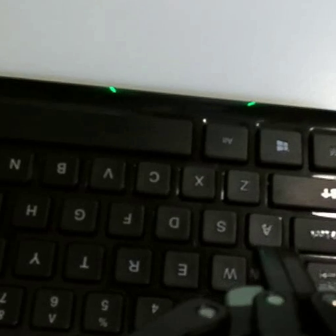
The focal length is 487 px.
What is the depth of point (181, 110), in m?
0.217
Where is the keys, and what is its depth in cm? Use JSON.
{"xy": [85, 262], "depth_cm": 19.0}
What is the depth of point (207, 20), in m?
0.242
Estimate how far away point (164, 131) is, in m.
0.210
